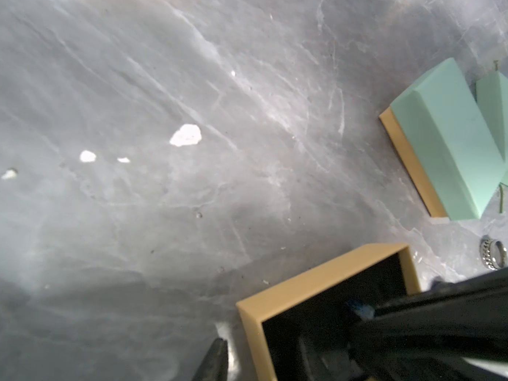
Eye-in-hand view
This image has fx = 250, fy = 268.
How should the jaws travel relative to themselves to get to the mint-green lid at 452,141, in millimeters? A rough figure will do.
right: 105 mm, up: 58 mm, forward: 78 mm

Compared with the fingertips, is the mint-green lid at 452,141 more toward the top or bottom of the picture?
top

